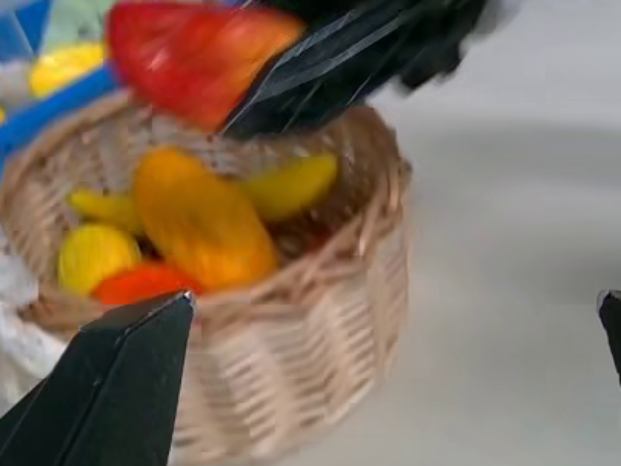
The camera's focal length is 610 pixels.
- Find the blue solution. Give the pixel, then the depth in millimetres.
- I don't see the blue solution anywhere in the frame.
- How far would I have to move to get from pixel x=395, y=53 to pixel x=109, y=386 in a straight line?
- ~130 mm
- what is distance of the elongated orange-yellow mango at pixel x=197, y=217 to the camera
- ~314 mm
